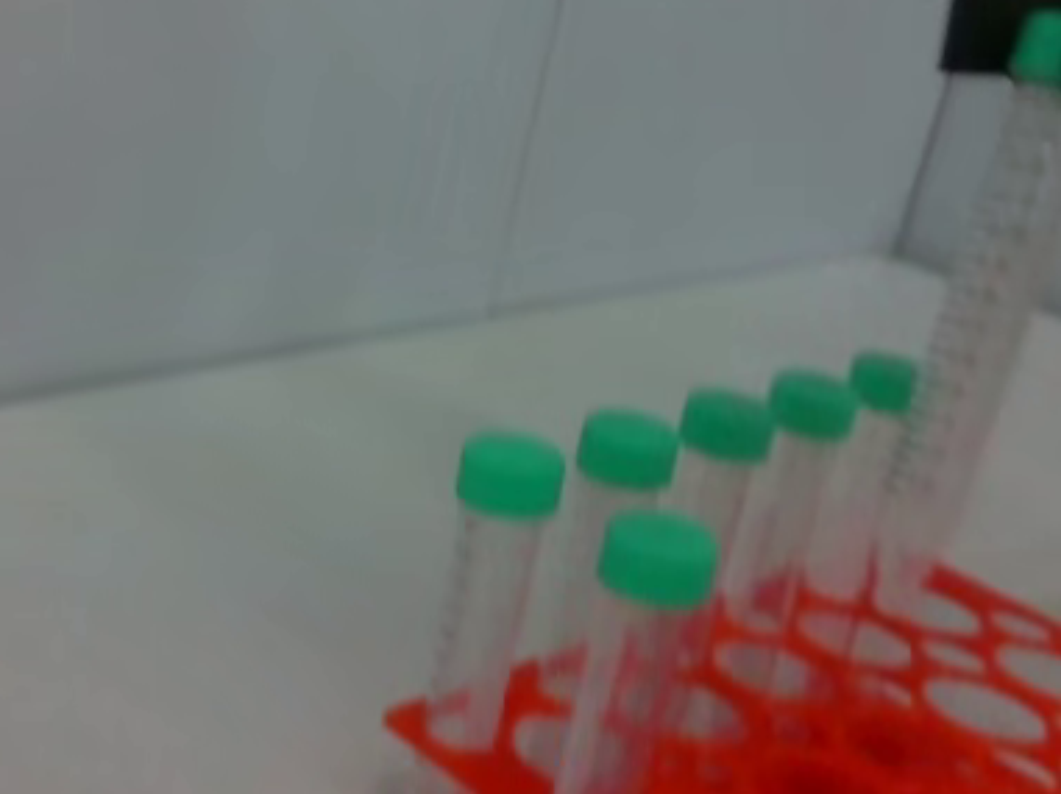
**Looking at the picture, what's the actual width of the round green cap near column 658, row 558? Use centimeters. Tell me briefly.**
My estimate is 2.0 centimeters.

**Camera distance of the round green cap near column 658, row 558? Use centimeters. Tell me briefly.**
Somewhere near 30.8 centimeters.

